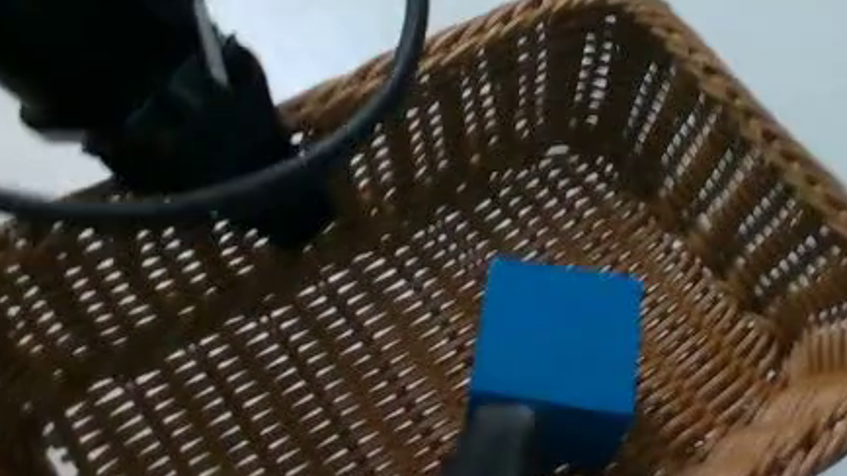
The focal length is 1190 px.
The real-world width of the blue cube is close to 51 mm.
From the lens, the blue cube is about 380 mm away.
The basket at (205, 418) lies at a distance from the blue cube at (563, 326) of about 165 mm.
The estimated depth of the basket from the camera is 459 mm.
